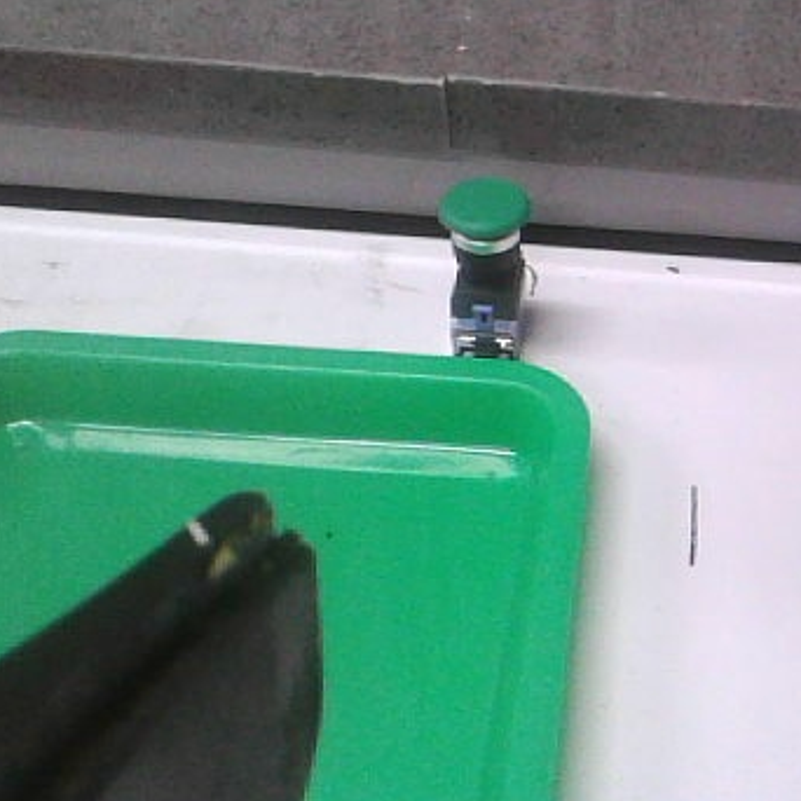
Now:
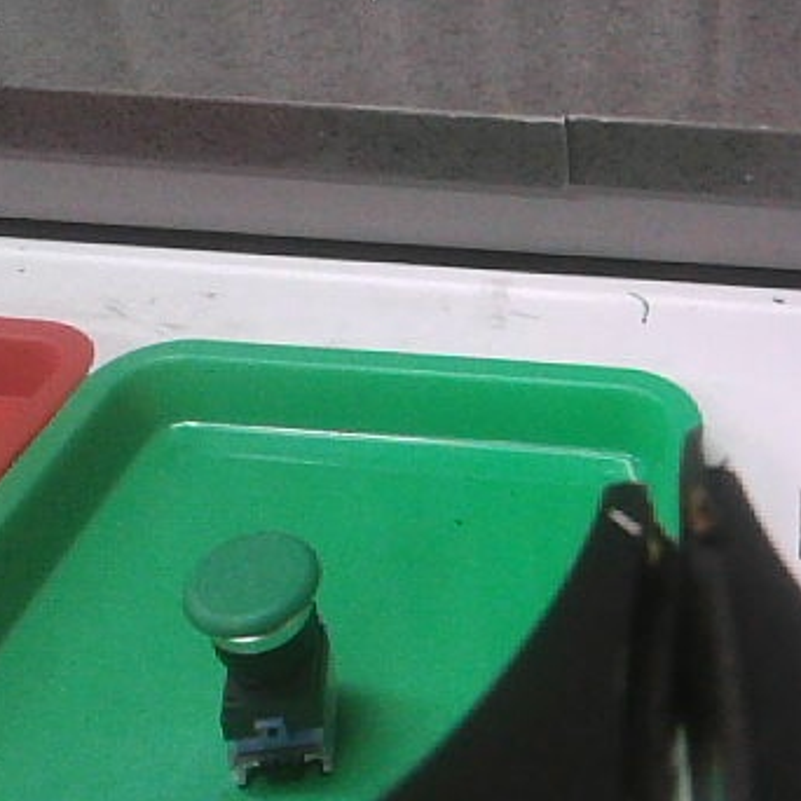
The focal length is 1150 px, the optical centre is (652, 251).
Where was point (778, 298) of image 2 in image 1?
[671, 266]
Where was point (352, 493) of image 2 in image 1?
[212, 502]
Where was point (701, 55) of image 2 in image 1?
[593, 2]
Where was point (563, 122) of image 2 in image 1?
[442, 84]
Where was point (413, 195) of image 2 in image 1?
[278, 155]
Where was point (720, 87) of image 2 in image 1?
[612, 43]
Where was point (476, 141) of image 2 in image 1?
[346, 102]
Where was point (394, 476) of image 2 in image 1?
[259, 482]
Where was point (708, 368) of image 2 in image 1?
[598, 348]
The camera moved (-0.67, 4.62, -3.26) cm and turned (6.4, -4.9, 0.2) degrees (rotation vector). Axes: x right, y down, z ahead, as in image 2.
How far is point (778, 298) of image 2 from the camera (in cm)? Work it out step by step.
Same point in image 1: (671, 266)
Lens distortion: small
Corrected for the turn = (671, 266) rotated by (-6.4, 4.9, -0.2) degrees = (771, 395)
Disparity in y = 395 - 298 = 97 px
Pixels from centre = 395 - 251 = 144 px
Depth = (focal length * move down - pixels from centre * move ahead) / disparity = (1150 * 4.62 - 144 * (-3.26)) / 97 = (5313 - (-469.44)) / 97 = 5782.44 / 97 = 59.6 cm
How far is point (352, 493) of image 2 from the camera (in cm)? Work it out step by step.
Same point in image 1: (212, 502)
Lens distortion: small
Corrected for the turn = (212, 502) rotated by (-6.4, 4.9, -0.2) degrees = (311, 633)
Disparity in y = 633 - 493 = 140 px
Pixels from centre = 633 - 251 = 382 px
Depth = (focal length * move down - pixels from centre * move ahead) / disparity = (1150 * 4.62 - 382 * (-3.26)) / 140 = (5313 - (-1245.32)) / 140 = 6558.32 / 140 = 46.8 cm
